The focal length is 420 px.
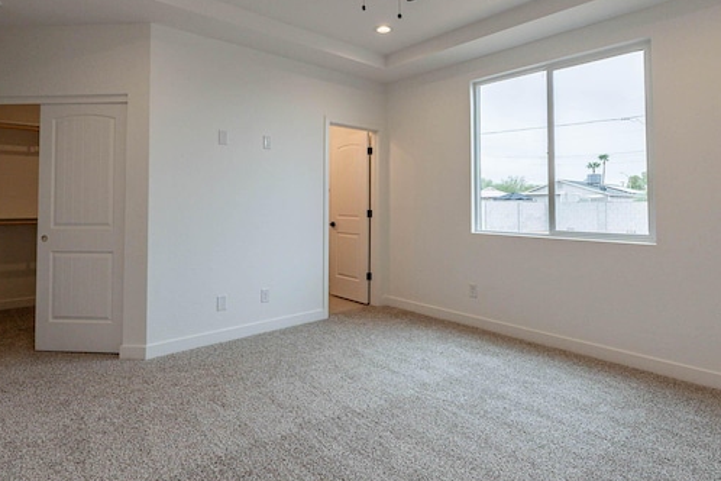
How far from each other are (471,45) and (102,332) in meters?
4.13

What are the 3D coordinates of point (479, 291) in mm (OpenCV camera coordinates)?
(1217, 519, 4328)

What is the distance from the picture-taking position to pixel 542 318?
152 inches

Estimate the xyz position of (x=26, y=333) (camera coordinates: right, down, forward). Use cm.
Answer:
(-317, 88, 394)

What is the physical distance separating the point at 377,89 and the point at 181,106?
2.43 m

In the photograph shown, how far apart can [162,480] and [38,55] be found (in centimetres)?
343

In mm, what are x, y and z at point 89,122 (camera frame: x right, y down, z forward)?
(-2250, -981, 3402)

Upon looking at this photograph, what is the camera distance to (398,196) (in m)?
5.11

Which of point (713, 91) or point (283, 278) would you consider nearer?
point (713, 91)

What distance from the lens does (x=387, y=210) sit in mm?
5262

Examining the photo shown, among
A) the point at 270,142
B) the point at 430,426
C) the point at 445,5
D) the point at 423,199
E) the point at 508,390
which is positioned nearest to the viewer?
the point at 430,426

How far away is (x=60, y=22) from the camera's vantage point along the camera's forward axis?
3.25 meters

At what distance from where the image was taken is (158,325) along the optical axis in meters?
3.43

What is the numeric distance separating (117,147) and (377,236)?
2976mm

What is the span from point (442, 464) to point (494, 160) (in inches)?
123

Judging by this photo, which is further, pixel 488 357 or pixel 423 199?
pixel 423 199

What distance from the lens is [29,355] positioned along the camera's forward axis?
3.34m

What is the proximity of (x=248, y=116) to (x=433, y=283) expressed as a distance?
264cm

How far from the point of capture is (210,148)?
3703 millimetres

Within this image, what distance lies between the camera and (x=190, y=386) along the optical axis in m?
2.84

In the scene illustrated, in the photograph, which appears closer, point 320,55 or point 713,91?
point 713,91

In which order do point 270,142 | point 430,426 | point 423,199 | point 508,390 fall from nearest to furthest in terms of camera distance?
point 430,426 → point 508,390 → point 270,142 → point 423,199

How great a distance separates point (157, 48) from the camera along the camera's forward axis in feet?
11.0
